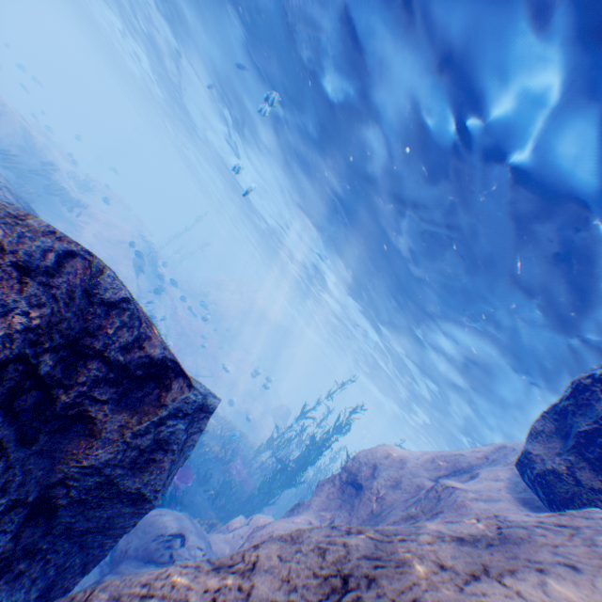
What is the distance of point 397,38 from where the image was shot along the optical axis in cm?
667

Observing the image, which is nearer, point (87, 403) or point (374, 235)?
point (87, 403)

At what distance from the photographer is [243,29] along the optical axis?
11.2 m

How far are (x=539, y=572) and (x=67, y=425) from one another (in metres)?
3.92

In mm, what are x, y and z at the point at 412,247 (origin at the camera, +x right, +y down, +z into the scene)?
(4244, -2024, 11461)

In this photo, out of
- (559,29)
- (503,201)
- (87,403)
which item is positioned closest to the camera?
(87,403)

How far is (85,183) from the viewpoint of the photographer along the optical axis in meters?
28.2

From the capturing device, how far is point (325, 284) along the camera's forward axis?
25297 mm

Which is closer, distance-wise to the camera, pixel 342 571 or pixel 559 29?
pixel 342 571

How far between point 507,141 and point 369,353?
2409 cm

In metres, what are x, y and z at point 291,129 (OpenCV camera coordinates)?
(-0.43, -7.49, 13.13)

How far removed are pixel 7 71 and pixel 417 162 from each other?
71.3 metres

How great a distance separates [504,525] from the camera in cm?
266

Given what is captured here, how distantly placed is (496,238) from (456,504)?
21.1 feet

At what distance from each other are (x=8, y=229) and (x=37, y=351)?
3.29 feet

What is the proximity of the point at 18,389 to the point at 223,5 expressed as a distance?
14747mm

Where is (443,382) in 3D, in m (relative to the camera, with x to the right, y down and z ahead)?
(8.47, 4.84, 17.89)

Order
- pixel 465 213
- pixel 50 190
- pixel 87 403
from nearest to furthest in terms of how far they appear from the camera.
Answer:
pixel 87 403 → pixel 465 213 → pixel 50 190

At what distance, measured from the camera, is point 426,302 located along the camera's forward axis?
1330 centimetres

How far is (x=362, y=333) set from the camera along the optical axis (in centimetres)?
2592

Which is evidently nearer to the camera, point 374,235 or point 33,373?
point 33,373

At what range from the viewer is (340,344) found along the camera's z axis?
39094 millimetres

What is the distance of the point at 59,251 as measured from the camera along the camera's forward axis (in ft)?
8.77
